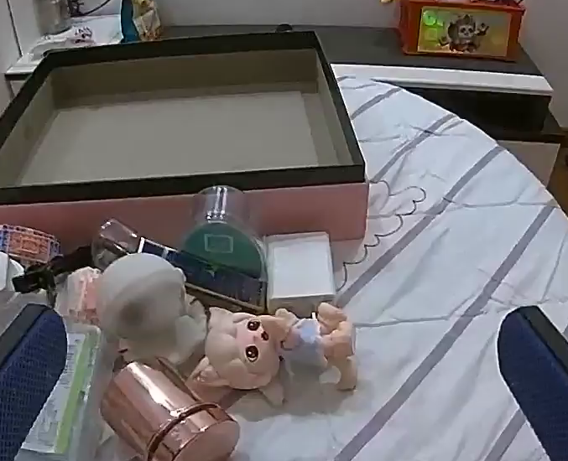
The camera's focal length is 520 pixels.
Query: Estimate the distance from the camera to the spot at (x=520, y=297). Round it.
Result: Somewhere near 30 cm.
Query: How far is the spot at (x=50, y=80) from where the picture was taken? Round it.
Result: 47 cm from the camera.
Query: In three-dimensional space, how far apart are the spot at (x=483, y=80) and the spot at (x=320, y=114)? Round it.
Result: Best guess: 89 cm.
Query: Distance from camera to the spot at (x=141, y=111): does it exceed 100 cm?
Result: nope
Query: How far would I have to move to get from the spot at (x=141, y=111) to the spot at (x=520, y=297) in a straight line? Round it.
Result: approx 37 cm
